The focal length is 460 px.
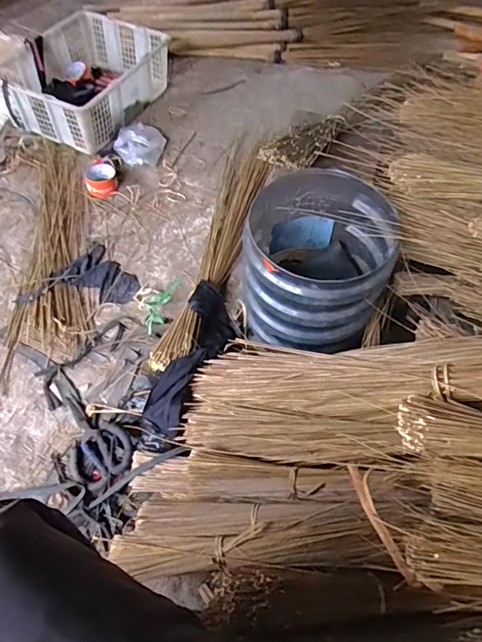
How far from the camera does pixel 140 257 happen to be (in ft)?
3.595

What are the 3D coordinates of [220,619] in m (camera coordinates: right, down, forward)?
(-0.026, 0.381, 0.592)

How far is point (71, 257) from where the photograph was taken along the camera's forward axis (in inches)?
42.44

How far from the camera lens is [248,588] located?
23.15 inches

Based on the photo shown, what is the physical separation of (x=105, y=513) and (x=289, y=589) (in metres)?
0.349

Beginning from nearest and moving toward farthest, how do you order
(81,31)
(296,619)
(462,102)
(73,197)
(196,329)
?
(296,619) → (462,102) → (196,329) → (73,197) → (81,31)

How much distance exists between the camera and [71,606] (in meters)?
0.338

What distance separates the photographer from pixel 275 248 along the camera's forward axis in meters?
0.964

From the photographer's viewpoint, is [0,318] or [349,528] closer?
[349,528]

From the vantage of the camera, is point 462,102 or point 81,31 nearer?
point 462,102

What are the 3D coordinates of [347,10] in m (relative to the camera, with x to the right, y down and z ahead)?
(0.365, -1.070, 1.599)

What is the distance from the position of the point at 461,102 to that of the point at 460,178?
0.125 m

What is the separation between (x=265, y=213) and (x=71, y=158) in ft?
2.367

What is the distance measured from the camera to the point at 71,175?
1.244m

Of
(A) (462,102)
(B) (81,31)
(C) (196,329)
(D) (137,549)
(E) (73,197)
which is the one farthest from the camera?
(B) (81,31)

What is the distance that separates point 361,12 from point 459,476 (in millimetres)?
1619

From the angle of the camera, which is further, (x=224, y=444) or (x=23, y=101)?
(x=23, y=101)

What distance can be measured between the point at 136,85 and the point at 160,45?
0.501ft

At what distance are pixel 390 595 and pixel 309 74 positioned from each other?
1.528 meters

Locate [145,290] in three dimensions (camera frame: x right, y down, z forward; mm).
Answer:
(-213, -69, 1035)

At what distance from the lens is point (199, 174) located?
124.4 cm

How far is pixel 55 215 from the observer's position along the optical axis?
1.158m

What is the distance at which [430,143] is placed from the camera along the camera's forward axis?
0.861 metres
